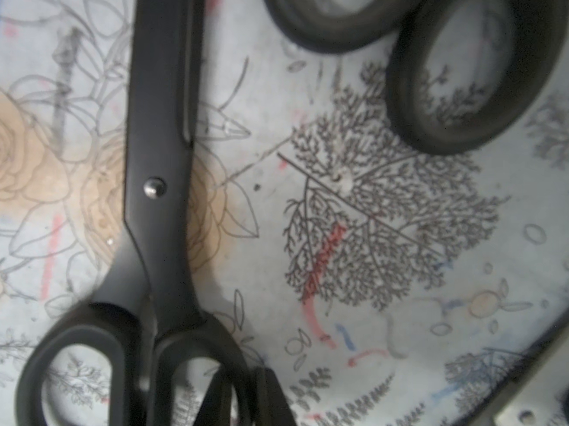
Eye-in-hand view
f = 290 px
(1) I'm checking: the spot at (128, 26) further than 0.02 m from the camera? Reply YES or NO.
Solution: YES
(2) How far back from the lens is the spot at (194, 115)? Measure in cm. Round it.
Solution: 6
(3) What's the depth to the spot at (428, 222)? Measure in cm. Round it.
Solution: 8
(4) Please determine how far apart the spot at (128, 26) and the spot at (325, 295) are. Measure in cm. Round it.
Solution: 8
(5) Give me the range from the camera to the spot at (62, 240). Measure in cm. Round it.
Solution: 7
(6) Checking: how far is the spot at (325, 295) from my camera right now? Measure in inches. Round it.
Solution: 3
